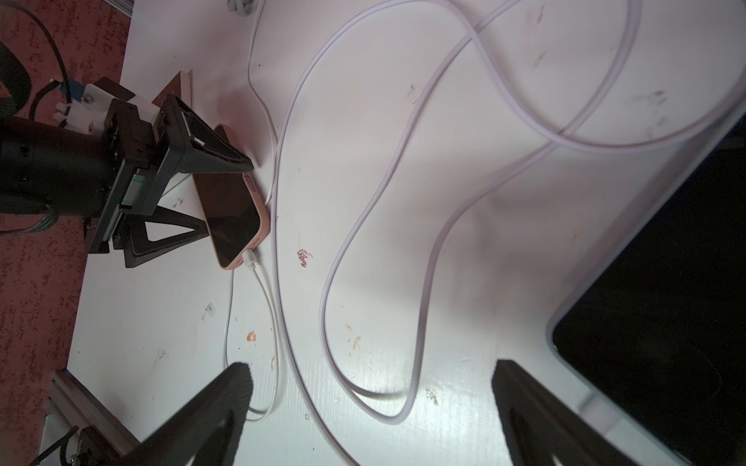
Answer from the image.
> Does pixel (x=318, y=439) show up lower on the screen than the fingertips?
Yes.
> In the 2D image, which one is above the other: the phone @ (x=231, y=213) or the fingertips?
The phone @ (x=231, y=213).
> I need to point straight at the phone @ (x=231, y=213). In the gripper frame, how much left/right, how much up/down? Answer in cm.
Left: 14.5 cm; down: 2.1 cm.
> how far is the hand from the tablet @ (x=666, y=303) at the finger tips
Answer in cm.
About 13.1 cm.
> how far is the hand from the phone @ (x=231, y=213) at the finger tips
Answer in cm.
About 23.9 cm.
